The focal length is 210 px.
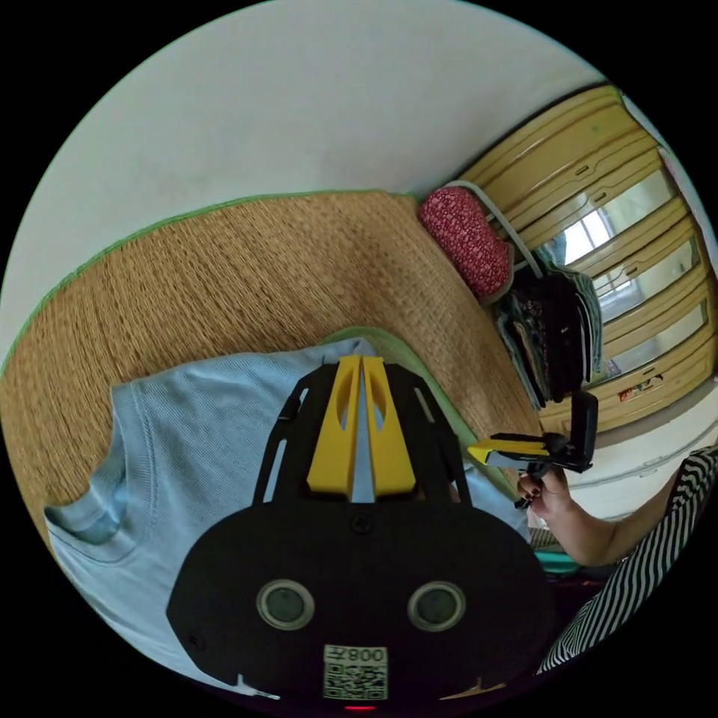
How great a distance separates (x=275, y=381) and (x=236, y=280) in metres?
0.126

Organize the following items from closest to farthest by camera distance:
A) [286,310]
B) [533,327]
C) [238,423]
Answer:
[238,423]
[286,310]
[533,327]

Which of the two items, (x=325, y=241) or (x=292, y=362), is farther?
(x=325, y=241)

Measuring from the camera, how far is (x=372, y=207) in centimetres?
40.1

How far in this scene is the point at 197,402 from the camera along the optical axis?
0.143 meters

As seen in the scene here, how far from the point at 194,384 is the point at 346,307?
0.652 ft

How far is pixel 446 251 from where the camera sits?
514 mm

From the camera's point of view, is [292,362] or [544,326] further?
[544,326]

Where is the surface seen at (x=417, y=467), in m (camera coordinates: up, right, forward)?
(-0.035, 0.019, 0.066)

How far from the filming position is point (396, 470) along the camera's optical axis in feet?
0.217

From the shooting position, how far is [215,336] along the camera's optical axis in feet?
0.567

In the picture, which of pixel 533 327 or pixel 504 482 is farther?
pixel 533 327

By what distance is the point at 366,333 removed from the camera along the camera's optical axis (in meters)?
0.272

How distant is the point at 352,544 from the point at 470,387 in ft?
1.344

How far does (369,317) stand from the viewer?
288 mm

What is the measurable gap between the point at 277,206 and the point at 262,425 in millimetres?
317

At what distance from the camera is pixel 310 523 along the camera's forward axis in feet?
0.152

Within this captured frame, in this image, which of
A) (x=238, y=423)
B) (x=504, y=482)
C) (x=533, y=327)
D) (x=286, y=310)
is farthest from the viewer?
(x=533, y=327)

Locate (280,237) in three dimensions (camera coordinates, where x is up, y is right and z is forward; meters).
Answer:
(0.177, -0.112, 0.246)

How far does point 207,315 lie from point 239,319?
34 millimetres

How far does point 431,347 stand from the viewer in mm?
347

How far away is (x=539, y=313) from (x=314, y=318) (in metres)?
0.638

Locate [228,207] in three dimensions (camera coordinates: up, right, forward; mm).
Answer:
(226, -191, 212)
